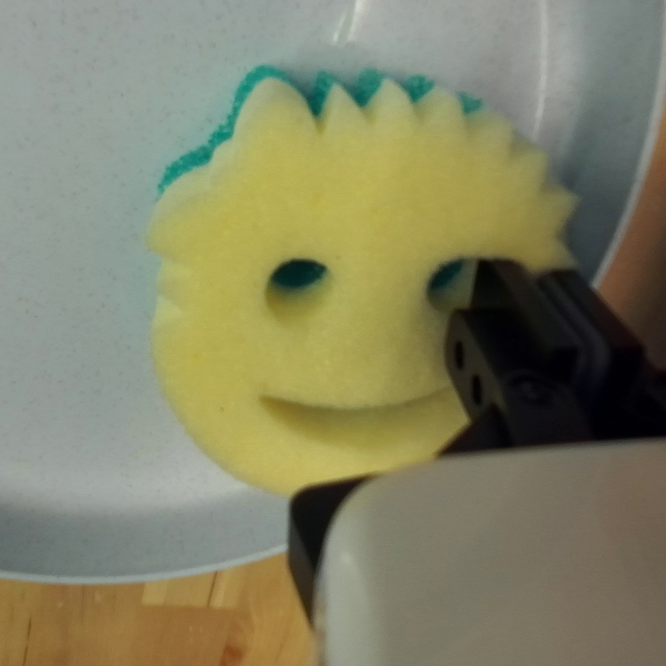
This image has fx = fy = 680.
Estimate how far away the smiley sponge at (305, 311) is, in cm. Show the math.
Physical size: about 9.6 cm
Opposite edges: (210, 457), (450, 93)
Size in the image = sqrt((450 - 210)^2 + (457 - 93)^2) = 436 px
Distance = focal length * physical size / size in the image = 680 * 9.6 / 436 = 15.0 cm
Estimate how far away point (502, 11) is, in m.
0.159
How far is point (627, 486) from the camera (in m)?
0.074
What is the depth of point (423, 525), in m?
0.071
